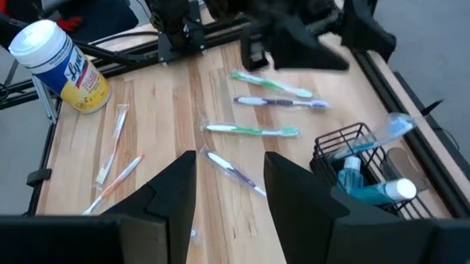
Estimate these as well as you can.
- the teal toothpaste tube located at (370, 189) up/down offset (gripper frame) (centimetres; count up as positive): -16.1
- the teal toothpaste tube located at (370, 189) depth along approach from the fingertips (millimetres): 201
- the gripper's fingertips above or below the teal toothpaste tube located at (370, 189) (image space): above
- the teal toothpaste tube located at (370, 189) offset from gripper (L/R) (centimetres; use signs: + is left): -20.9
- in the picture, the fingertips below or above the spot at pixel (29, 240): above
